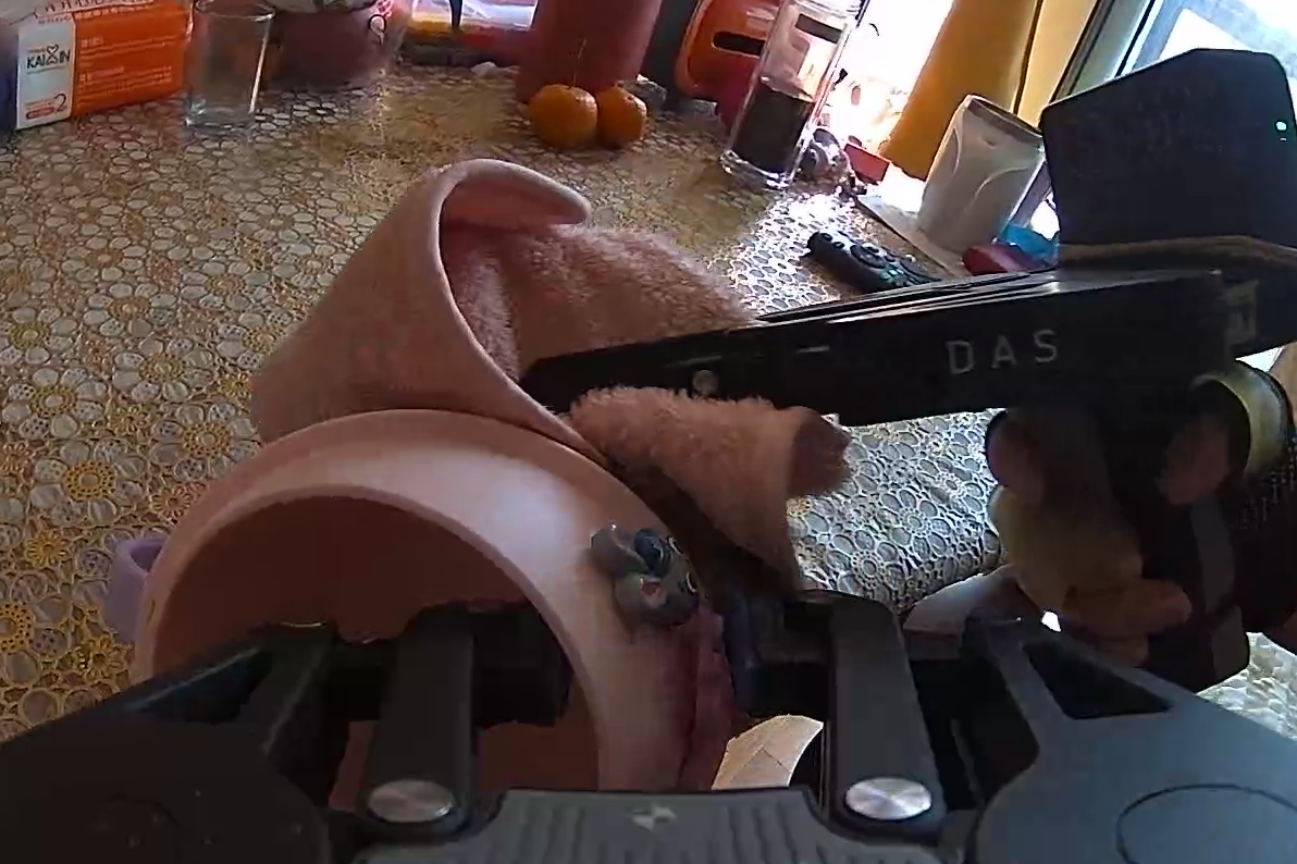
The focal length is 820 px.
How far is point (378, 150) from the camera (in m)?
0.488
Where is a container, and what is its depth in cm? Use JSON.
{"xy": [813, 21], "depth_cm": 57.6}
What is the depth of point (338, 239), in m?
0.389
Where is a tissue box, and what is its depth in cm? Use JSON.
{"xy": [94, 50], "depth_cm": 38.2}
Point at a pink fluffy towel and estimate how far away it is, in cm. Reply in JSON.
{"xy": [553, 276], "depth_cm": 17.0}
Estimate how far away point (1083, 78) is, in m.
1.171
